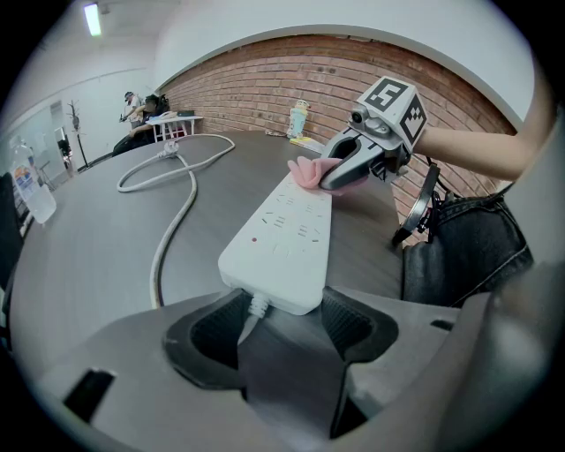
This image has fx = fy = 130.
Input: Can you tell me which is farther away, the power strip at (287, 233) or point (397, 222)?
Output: point (397, 222)
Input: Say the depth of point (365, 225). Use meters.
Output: 0.22
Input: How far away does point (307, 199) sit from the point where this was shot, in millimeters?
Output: 181
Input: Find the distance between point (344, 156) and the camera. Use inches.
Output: 8
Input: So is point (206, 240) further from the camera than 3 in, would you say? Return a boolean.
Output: True
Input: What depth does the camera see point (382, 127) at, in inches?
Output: 5
